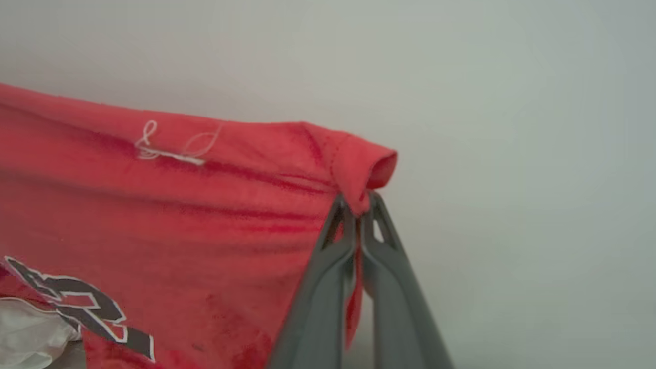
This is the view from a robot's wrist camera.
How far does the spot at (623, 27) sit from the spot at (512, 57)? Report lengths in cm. It comes to 5.5 cm.
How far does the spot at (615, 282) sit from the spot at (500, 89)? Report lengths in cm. It comes to 18.9 cm.
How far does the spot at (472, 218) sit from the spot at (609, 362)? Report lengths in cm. It comes to 22.4 cm.
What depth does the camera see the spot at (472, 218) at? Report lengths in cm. Roughly 23.0 cm.
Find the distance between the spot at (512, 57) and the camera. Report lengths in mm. 170 mm or so.
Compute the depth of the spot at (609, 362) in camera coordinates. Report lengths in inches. About 11.1 in from the camera.
